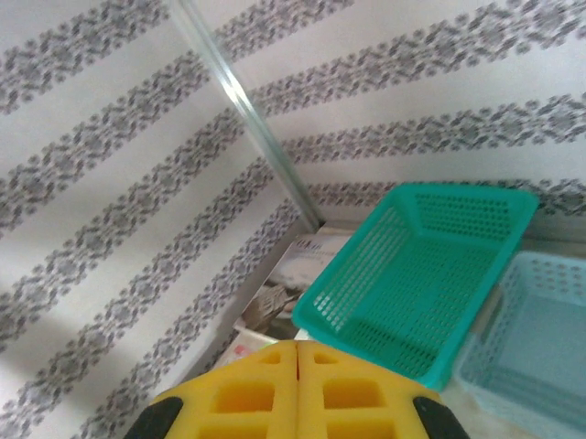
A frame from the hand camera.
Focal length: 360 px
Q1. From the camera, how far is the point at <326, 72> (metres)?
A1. Roughly 0.635m.

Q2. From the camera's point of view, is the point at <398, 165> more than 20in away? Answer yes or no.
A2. Yes.

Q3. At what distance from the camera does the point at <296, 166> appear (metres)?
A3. Roughly 0.890m.

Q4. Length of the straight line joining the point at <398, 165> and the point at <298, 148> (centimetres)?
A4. Roughly 24.8cm.

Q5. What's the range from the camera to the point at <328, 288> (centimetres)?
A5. Roughly 62.6cm.

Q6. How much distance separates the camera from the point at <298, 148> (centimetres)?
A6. Roughly 83.5cm.

